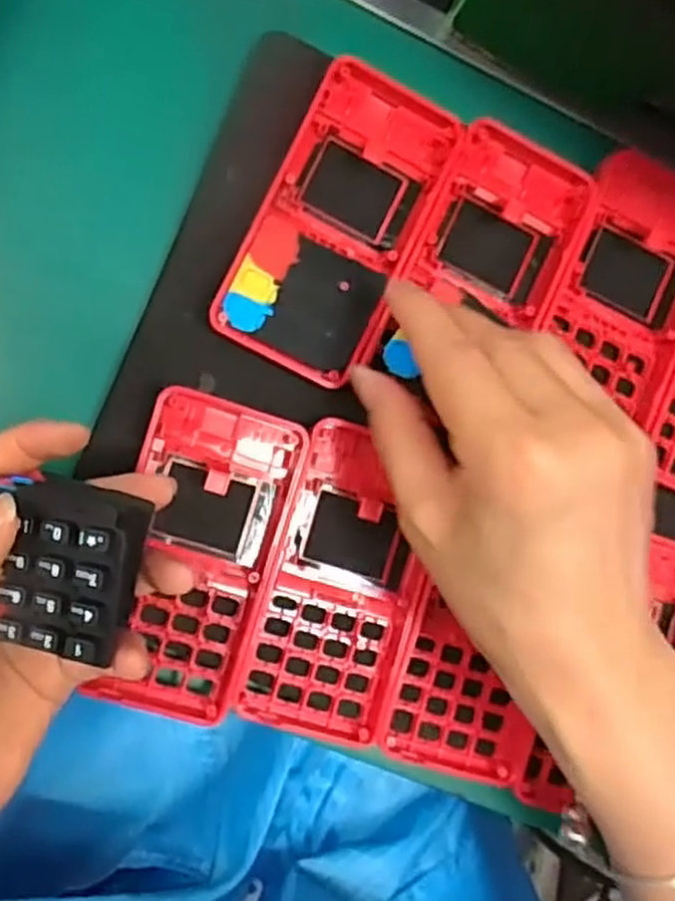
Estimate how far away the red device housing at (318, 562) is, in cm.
31.7
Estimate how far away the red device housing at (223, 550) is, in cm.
31.0
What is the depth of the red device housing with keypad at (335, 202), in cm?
32.1
